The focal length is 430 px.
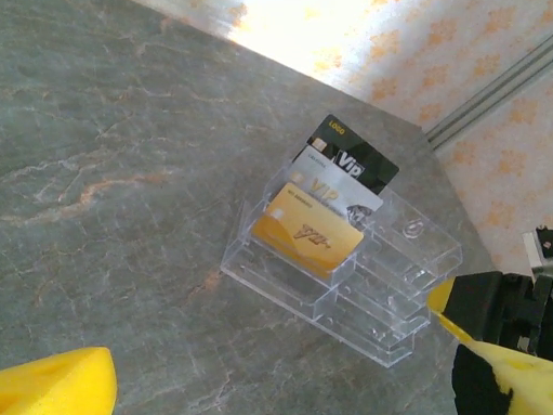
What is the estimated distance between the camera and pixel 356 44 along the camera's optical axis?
2.079 feet

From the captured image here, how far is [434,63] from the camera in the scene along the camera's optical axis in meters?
0.709

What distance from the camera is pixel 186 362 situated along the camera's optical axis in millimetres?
290

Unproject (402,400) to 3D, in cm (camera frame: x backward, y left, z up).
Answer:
(-39.9, -11.8, -18.2)

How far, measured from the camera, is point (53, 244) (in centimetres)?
27.8

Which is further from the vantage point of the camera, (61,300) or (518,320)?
(518,320)

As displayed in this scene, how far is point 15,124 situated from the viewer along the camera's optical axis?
307 mm

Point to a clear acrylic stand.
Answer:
(392, 294)

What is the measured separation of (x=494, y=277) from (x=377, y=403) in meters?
0.150

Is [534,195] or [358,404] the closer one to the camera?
[358,404]

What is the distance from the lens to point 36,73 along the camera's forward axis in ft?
1.128

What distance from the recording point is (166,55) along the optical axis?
0.463 meters

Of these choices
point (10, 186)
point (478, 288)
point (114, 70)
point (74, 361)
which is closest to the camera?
point (74, 361)

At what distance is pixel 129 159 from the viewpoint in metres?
0.355

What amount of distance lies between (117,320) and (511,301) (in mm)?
297

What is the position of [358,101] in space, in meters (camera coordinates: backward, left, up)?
(-0.726, -0.141, 0.181)

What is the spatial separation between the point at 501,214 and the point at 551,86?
234 mm

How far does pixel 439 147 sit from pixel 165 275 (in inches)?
27.88
